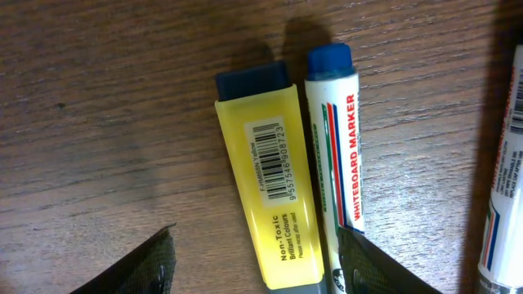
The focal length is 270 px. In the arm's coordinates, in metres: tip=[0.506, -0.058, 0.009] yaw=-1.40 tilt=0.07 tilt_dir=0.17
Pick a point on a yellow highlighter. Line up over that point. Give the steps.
Yellow highlighter: at (265, 188)
Going straight down, the gripper lands at: (258, 240)
Offset right in the image ≈ 0.003 m
Offset up in the image ≈ 0.022 m
Image right, in the arm's axes = (cos(yaw), sin(yaw)) = (cos(-1.40), sin(-1.40)) = (0.170, -0.985)
Image up, in the arm's axes = (-sin(yaw), cos(yaw)) = (0.985, 0.170)
Move = offset right × image right + offset up × image up = 0.003 × (0.170, -0.985) + 0.022 × (0.985, 0.170) = (0.022, 0.001) m
Target = tip + move = (0.506, -0.058) + (0.022, 0.001) = (0.528, -0.057) m
Length of the move = √(0.022² + 0.001²) = 0.022 m
Lined up before the move (within 0.02 m)? 0.022 ≥ 0.02, so no
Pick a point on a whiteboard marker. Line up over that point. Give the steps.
Whiteboard marker: at (339, 163)
Going straight down, the gripper lands at: (258, 240)
Offset right in the image ≈ 0.026 m
Offset up in the image ≈ 0.031 m
Image right, in the arm's axes = (cos(yaw), sin(yaw)) = (cos(-1.40), sin(-1.40)) = (0.170, -0.985)
Image up, in the arm's axes = (-sin(yaw), cos(yaw)) = (0.985, 0.170)
Move = offset right × image right + offset up × image up = 0.026 × (0.170, -0.985) + 0.031 × (0.985, 0.170) = (0.035, -0.020) m
Target = tip + move = (0.506, -0.058) + (0.035, -0.020) = (0.541, -0.078) m
Length of the move = √(0.035² + (-0.020)²) = 0.040 m
Lined up before the move (within 0.02 m)? 0.040 ≥ 0.02, so no
